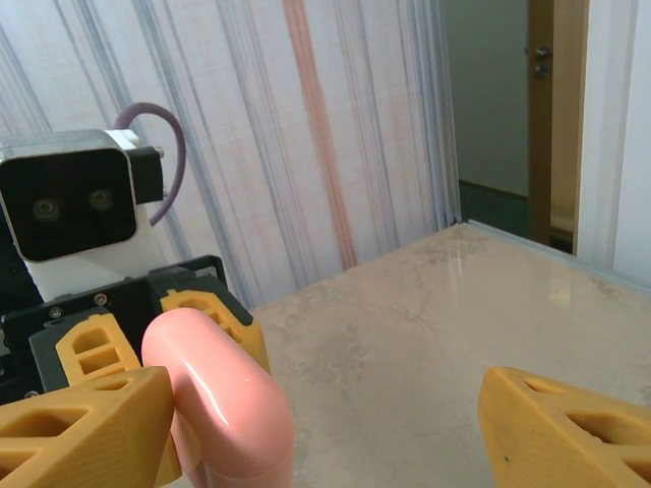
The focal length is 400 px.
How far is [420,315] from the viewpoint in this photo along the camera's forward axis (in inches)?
22.95

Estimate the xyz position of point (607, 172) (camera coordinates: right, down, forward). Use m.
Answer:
(0.439, -0.111, 0.616)

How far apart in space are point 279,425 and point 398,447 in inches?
14.40

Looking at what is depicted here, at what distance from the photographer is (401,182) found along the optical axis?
0.82 m

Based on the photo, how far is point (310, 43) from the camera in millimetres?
670

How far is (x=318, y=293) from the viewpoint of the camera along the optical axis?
70.1cm

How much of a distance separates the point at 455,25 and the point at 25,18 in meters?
2.89

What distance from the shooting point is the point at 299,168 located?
0.73 m

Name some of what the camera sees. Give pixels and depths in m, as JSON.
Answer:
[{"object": "pink case", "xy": [220, 398], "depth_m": 0.085}]

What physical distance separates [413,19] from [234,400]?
31.24 inches

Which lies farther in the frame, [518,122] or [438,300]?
[518,122]

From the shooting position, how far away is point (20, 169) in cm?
12.7

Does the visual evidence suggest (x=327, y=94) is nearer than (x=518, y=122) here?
Yes

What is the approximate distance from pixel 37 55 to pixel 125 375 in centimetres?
63.8

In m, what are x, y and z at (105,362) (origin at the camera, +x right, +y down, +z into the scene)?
(-0.071, 0.039, 0.127)

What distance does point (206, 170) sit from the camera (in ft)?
2.19

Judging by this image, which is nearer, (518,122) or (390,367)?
(390,367)

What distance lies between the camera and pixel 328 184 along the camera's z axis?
2.495ft
